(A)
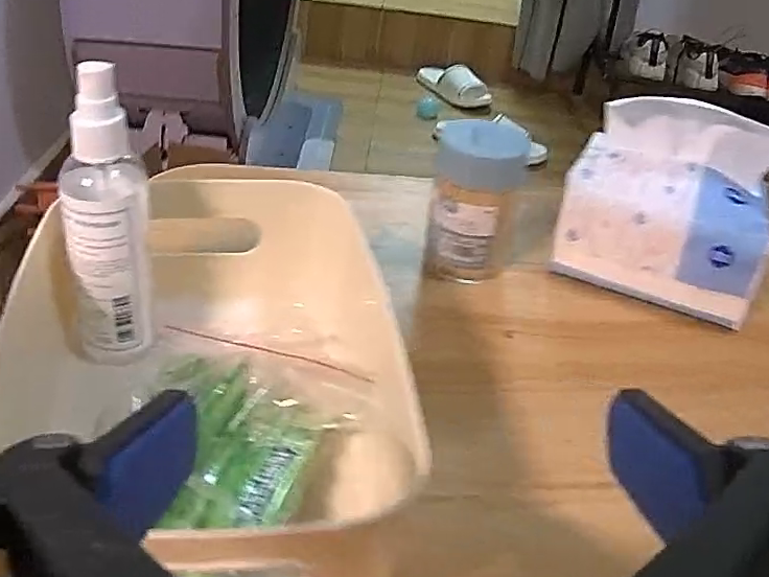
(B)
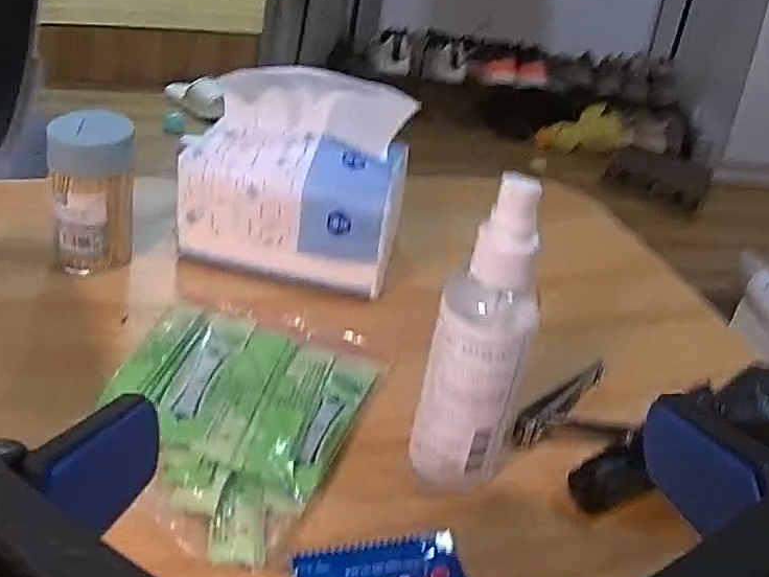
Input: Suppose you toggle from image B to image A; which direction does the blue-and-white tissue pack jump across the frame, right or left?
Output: right
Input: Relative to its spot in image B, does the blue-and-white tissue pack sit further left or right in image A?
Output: right
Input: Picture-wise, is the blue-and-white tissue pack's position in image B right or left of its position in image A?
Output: left
